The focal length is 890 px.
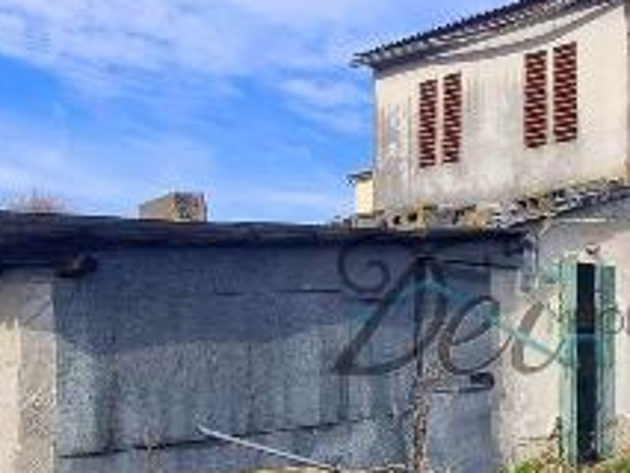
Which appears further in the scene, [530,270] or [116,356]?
[530,270]

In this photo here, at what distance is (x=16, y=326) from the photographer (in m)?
6.56

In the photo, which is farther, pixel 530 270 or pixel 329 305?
pixel 530 270

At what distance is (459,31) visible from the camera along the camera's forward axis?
47.5 ft

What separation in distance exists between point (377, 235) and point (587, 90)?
561cm

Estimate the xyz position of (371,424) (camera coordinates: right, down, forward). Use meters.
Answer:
(0.55, 1.78, 8.45)

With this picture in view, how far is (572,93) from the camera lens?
500 inches

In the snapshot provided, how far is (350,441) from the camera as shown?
8.25m

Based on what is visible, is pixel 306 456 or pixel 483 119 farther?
pixel 483 119

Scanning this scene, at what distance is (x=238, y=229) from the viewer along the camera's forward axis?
23.7 ft

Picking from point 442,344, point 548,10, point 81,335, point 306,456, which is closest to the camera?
point 81,335

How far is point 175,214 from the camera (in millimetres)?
9620

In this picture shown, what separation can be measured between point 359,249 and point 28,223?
10.9ft

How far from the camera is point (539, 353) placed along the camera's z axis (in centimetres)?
1032

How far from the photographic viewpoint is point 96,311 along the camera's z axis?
22.1ft

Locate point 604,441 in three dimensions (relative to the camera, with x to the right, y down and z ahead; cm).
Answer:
(370, 263, 1085)

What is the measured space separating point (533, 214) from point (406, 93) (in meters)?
6.07

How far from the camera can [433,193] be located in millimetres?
14984

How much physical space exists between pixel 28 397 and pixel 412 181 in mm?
9889

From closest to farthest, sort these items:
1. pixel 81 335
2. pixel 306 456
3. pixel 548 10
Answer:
pixel 81 335, pixel 306 456, pixel 548 10

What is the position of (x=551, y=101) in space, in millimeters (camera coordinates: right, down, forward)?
(3514, -2004, 12979)

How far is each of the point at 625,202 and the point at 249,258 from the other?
589 cm

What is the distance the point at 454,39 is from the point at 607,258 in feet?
16.9
